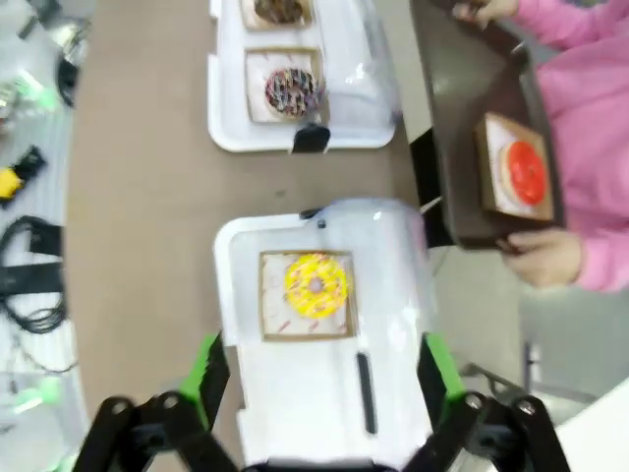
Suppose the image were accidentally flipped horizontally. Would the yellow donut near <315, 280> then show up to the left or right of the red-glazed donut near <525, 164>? Right
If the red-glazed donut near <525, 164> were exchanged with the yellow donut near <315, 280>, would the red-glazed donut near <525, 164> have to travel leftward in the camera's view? Yes
